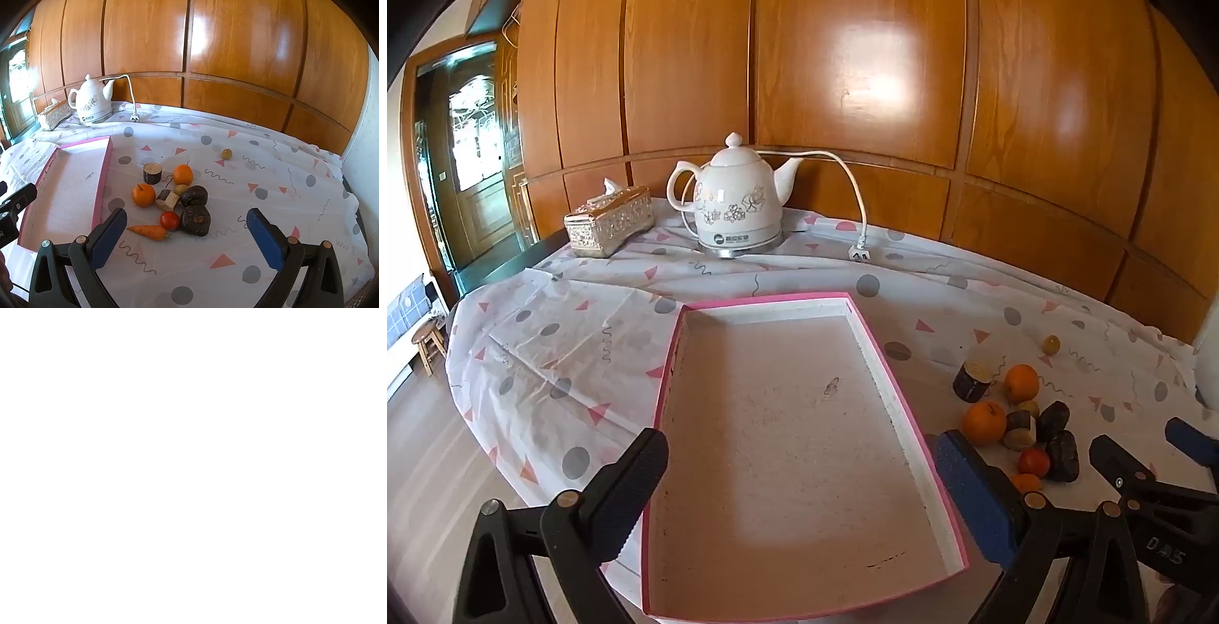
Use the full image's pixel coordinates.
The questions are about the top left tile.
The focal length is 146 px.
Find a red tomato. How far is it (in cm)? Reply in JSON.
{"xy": [170, 220], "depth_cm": 20.0}
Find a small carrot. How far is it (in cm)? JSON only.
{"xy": [149, 232], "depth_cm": 18.6}
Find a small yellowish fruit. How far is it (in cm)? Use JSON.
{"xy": [181, 190], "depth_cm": 24.5}
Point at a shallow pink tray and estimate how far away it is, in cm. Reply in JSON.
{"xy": [106, 170], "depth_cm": 27.1}
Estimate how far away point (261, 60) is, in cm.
32.5
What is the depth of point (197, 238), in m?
0.20
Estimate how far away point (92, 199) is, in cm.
22.4
